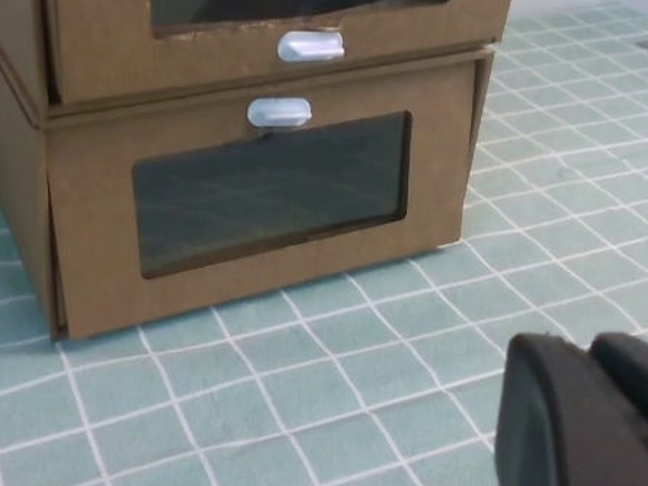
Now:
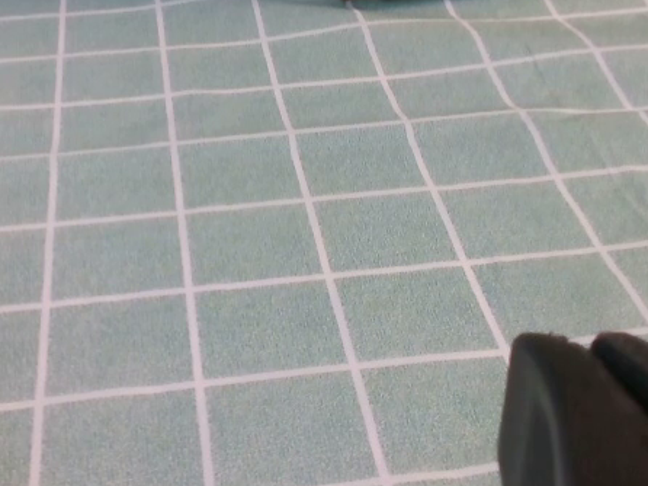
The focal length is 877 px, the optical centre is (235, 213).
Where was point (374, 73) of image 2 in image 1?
[80, 423]
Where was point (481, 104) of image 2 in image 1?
[169, 445]
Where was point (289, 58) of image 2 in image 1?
[5, 418]
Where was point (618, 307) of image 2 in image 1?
out of view
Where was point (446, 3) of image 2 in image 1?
[141, 335]
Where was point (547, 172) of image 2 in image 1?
out of view
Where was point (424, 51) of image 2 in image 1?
[122, 393]
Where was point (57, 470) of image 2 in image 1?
out of view
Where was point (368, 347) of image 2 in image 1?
out of view
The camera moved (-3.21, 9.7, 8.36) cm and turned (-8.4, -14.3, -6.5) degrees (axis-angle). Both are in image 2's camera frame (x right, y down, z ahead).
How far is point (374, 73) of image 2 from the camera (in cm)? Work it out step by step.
Same point in image 1: (80, 423)
Lens distortion: small
Corrected for the turn = (80, 423) rotated by (8.4, 14.3, 6.5) degrees = (287, 282)
Parallax in y = 282 - 73 = 209 px
Pixels from centre = 282 - 213 = 69 px
Depth = (focal length · move down - pixels from centre · move ahead) / parallax = (877 · 9.7 - 69 · 8.36) / 209 = (8506.9 - 576.84) / 209 = 7930.06 / 209 = 37.9 cm
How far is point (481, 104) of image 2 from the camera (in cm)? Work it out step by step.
Same point in image 1: (169, 445)
Lens distortion: small
Corrected for the turn = (169, 445) rotated by (8.4, 14.3, 6.5) degrees = (370, 316)
Parallax in y = 316 - 104 = 212 px
Pixels from centre = 316 - 213 = 103 px
Depth = (focal length · move down - pixels from centre · move ahead) / parallax = (877 · 9.7 - 103 · 8.36) / 212 = (8506.9 - 861.08) / 212 = 7645.82 / 212 = 36.1 cm
